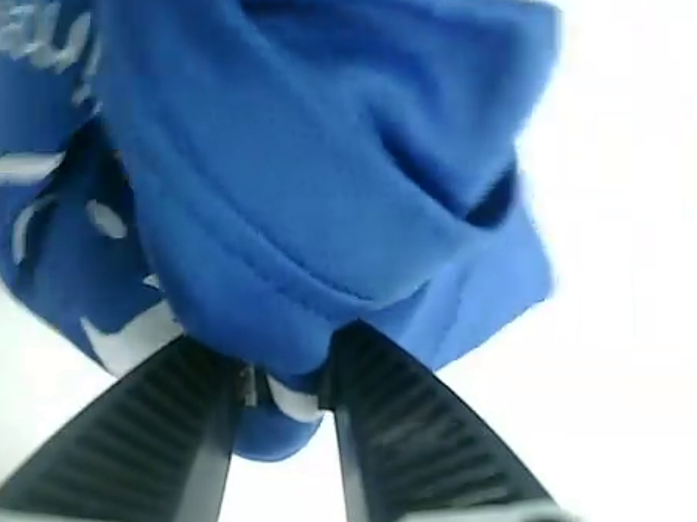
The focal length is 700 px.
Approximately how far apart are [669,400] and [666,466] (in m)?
0.030

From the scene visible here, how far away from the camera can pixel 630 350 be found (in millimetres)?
280

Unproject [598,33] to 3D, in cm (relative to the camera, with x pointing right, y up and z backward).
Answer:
(8.6, 7.9, -24.2)

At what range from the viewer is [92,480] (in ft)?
0.288

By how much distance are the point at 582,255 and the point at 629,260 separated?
0.060ft

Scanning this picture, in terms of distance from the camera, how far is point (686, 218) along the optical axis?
10.49 inches

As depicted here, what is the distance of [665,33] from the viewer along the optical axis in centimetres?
24.5

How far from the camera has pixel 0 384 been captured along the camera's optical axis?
257 millimetres

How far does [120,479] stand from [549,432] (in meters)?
0.228

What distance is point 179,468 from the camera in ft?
0.306

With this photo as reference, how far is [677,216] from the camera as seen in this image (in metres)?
0.266

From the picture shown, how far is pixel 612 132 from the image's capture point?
0.832ft

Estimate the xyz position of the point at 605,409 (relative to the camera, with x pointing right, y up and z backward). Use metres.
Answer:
(0.102, -0.059, -0.286)

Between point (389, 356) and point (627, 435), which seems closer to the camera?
point (389, 356)

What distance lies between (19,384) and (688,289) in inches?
10.00

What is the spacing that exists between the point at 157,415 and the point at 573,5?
0.668 feet

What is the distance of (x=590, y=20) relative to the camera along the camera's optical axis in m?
0.241

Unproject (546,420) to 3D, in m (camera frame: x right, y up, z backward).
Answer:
(0.078, -0.063, -0.284)

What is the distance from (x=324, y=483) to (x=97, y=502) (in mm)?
207
